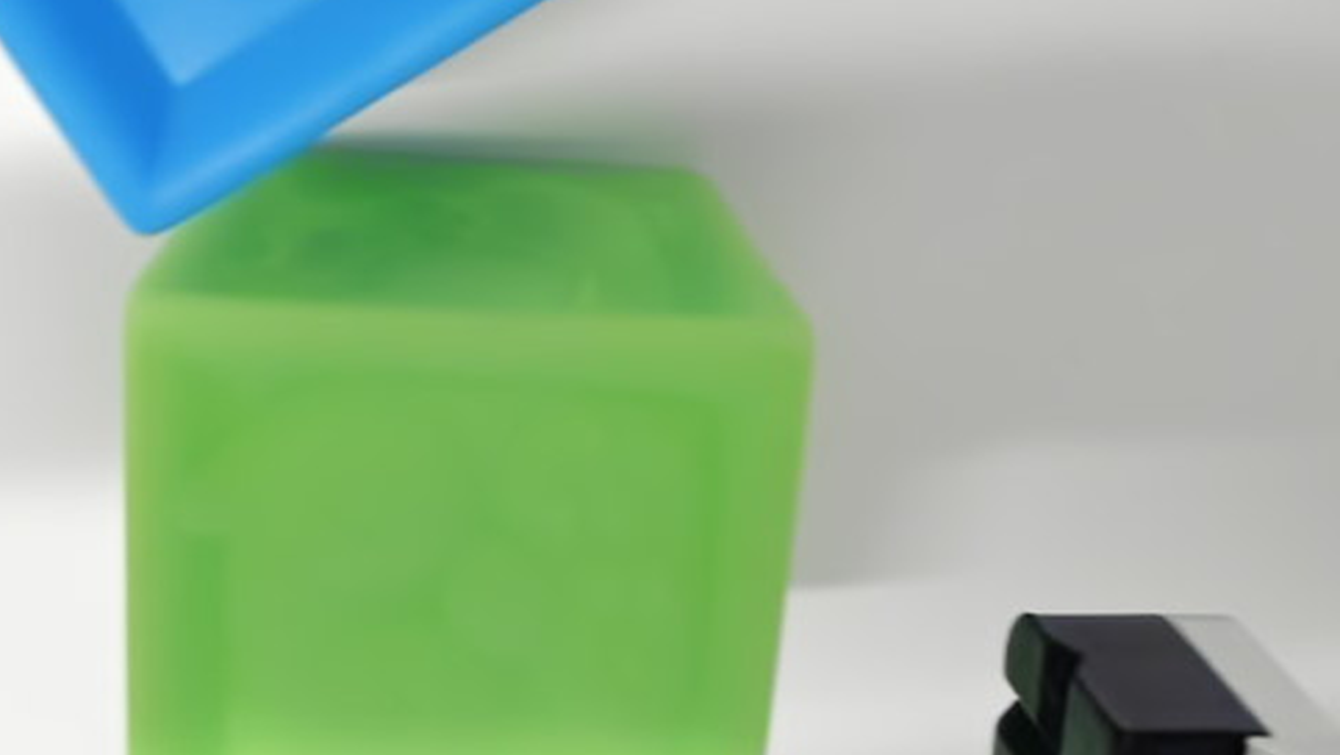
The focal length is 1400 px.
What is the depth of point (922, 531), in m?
0.168
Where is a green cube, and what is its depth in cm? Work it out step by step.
Position in the image: (467, 414)
Edges: (129, 518), (789, 545)
Size in pixels = √((789 - 129)² + (545 - 518)²) = 661 px
Actual size ≈ 5.2 cm
Depth = focal length · actual size / size in pixels = 1400 · 5.2 / 661 = 11.0 cm
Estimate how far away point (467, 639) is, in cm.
11.3
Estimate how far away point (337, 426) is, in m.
0.108
